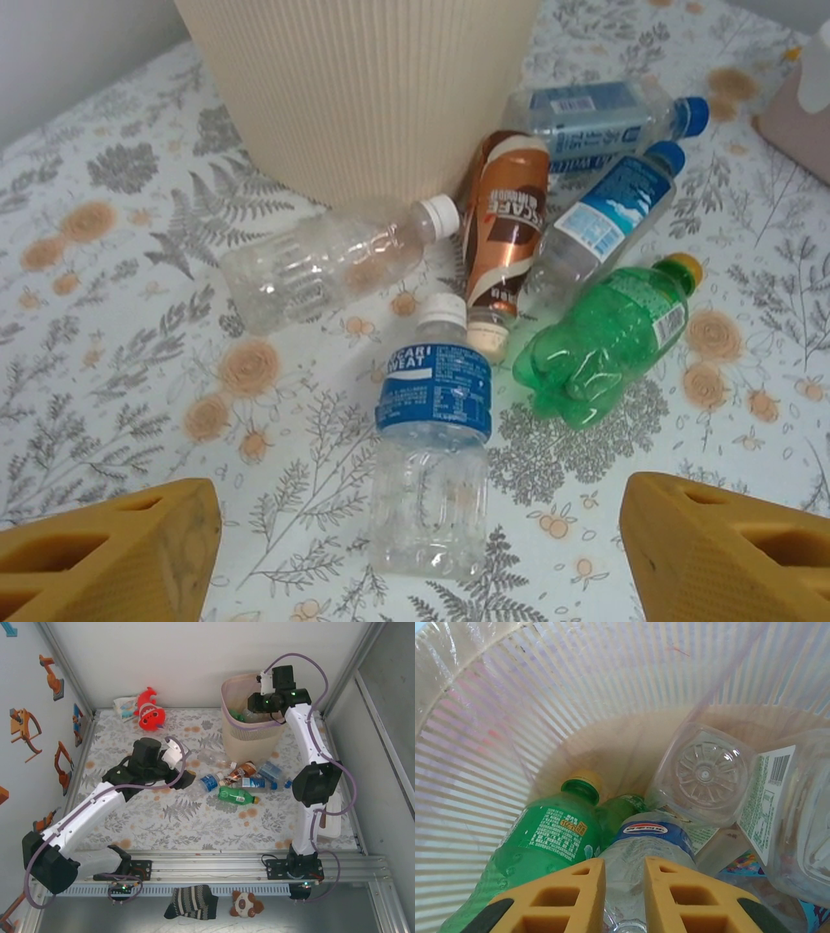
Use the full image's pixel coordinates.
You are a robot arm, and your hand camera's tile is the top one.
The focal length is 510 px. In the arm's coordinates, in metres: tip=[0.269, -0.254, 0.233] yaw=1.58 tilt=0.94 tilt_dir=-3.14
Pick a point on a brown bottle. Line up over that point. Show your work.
Brown bottle: pixel (500, 227)
Where the gripper would land: (420, 557)
Gap right in the picture ≈ 0.057 m
Gap up in the picture ≈ 0.197 m
Picture right, in the arm's axes = (cos(yaw), sin(yaw)) = (cos(1.58), sin(1.58)) = (-0.009, 1.000)
Picture up, in the arm's axes = (-sin(yaw), cos(yaw)) = (-1.000, -0.009)
Move = gap right × picture right + gap up × picture up = 0.057 × (-0.009, 1.000) + 0.197 × (-1.000, -0.009) = (-0.198, 0.055) m
New position = tip + move = (0.269, -0.254) + (-0.198, 0.055) = (0.071, -0.199) m
Length of the move = √((-0.198)² + 0.055²) = 0.205 m
Lined up before moving (within 0.02 m)? 0.205 ≥ 0.02, so no
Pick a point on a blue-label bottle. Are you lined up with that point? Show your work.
Blue-label bottle: pixel (432, 456)
Where the gripper would land: (420, 557)
Gap right in the picture ≈ 0.009 m
Gap up in the picture ≈ 0.055 m
Picture right, in the arm's axes = (cos(yaw), sin(yaw)) = (cos(1.58), sin(1.58)) = (-0.009, 1.000)
Picture up, in the arm's axes = (-sin(yaw), cos(yaw)) = (-1.000, -0.009)
Move = gap right × picture right + gap up × picture up = 0.009 × (-0.009, 1.000) + 0.055 × (-1.000, -0.009) = (-0.055, 0.009) m
New position = tip + move = (0.269, -0.254) + (-0.055, 0.009) = (0.214, -0.245) m
Length of the move = √((-0.055)² + 0.009²) = 0.056 m
Lined up (within 0.02 m)? 0.056 ≥ 0.02, so no
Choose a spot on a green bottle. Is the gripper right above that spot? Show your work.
Green bottle: pixel (605, 344)
Where the gripper would land: (420, 557)
Gap right in the picture ≈ 0.106 m
Gap up in the picture ≈ 0.107 m
Picture right, in the arm's axes = (cos(yaw), sin(yaw)) = (cos(1.58), sin(1.58)) = (-0.009, 1.000)
Picture up, in the arm's axes = (-sin(yaw), cos(yaw)) = (-1.000, -0.009)
Move = gap right × picture right + gap up × picture up = 0.106 × (-0.009, 1.000) + 0.107 × (-1.000, -0.009) = (-0.108, 0.105) m
New position = tip + move = (0.269, -0.254) + (-0.108, 0.105) = (0.161, -0.149) m
Length of the move = √((-0.108)² + 0.105²) = 0.151 m
Lined up (within 0.02 m)? 0.151 ≥ 0.02, so no
